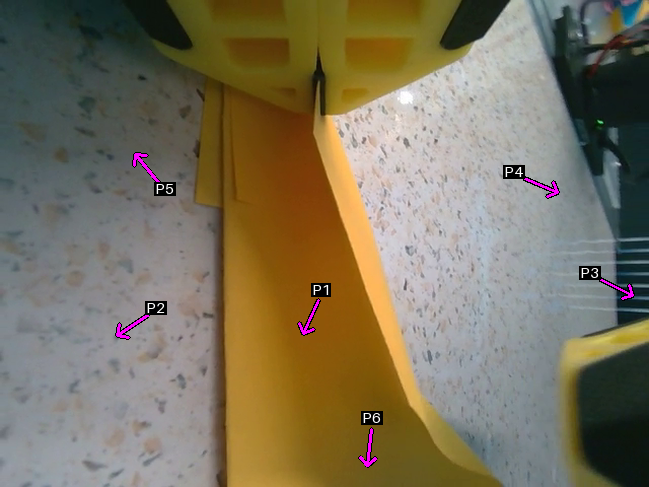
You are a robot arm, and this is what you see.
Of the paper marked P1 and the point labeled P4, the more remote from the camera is the point labeled P4.
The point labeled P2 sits 6 cm from the camera.
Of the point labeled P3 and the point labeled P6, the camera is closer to the point labeled P6.
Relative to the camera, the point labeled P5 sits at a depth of 7 cm.
